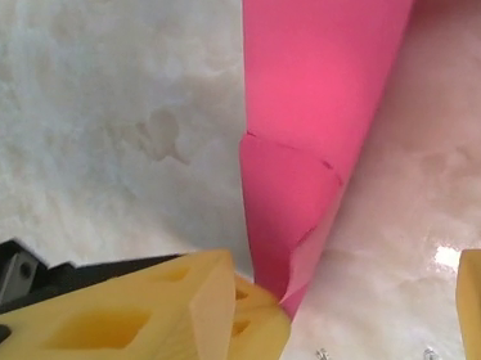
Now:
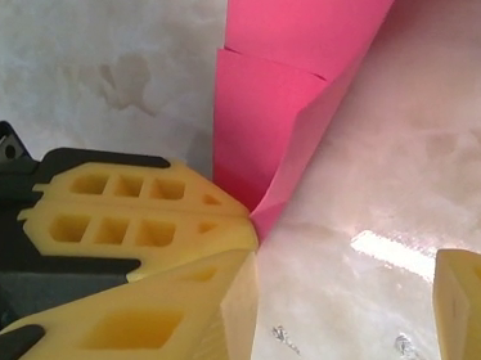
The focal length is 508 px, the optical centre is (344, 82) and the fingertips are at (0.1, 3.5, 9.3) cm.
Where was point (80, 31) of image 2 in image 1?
[116, 94]
